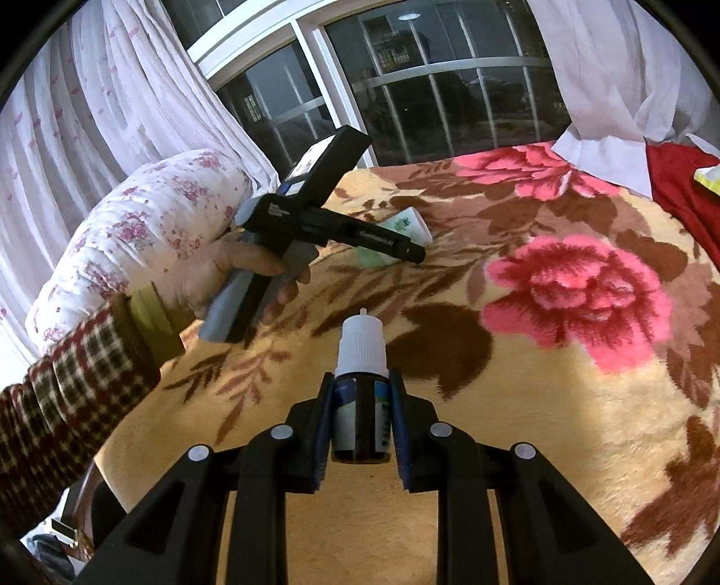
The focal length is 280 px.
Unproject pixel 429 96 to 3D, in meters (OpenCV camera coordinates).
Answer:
(0.146, -0.481, 0.465)

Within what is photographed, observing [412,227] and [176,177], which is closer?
[412,227]

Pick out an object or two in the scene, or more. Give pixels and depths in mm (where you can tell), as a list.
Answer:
- jar (400, 231)
- window (405, 89)
- dropper (362, 387): 101 mm

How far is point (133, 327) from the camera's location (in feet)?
0.604

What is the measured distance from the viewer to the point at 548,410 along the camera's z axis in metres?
0.145

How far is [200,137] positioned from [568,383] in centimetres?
83.3

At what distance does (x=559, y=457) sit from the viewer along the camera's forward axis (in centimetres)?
11.7

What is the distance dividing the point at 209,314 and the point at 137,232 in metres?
0.354

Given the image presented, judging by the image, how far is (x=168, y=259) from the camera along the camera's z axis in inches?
17.01

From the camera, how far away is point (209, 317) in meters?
0.209

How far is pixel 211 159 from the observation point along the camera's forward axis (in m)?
0.532

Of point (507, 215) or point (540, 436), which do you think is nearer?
point (540, 436)

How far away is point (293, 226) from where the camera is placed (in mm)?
191

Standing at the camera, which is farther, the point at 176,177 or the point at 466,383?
the point at 176,177

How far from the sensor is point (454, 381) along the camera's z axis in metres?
0.193

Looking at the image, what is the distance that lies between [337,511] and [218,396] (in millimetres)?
184

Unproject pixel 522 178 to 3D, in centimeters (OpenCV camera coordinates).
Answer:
(25.0, -20.9, 34.5)

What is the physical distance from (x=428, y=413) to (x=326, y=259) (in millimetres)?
307
